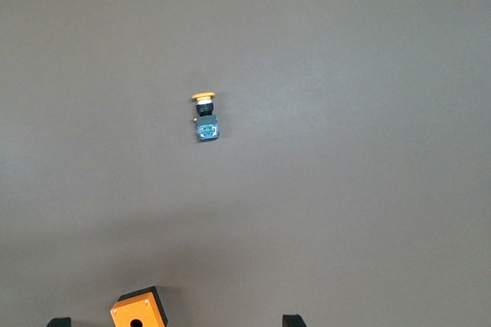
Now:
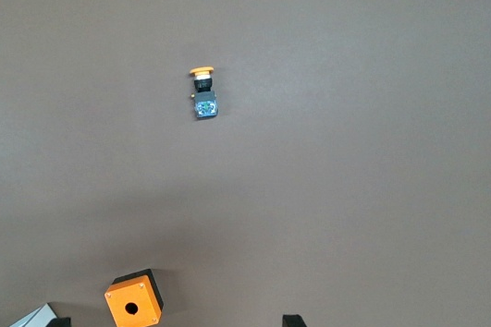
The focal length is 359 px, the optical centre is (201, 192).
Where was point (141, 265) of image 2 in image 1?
[146, 282]
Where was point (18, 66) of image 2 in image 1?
[31, 94]
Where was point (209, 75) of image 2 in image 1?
[210, 100]
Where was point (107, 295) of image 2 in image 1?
[113, 311]
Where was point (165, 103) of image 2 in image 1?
[169, 127]
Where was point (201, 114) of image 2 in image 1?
[203, 136]
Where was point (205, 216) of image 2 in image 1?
[208, 234]
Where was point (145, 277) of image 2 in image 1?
[150, 294]
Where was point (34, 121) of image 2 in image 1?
[45, 144]
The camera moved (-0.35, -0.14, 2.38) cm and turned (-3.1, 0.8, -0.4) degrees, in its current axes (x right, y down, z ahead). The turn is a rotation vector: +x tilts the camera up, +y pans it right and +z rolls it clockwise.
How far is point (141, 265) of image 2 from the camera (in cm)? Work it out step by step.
Match in image 1: (146, 282)
Lens distortion: small
With the camera's turn undone = (146, 282) rotated by (3.1, -0.8, 0.4) degrees = (141, 261)
Disparity in y = 261 − 265 = -4 px, too small to triangulate
Depth by eye ≈ 64.6 cm
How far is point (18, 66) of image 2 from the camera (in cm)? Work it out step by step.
Match in image 1: (31, 94)
Lens distortion: small
With the camera's turn undone = (31, 94) rotated by (3.1, -0.8, 0.4) degrees = (23, 71)
Disparity in x = 23 − 18 = 5 px, too small to triangulate
Depth by eye ≈ 59.6 cm
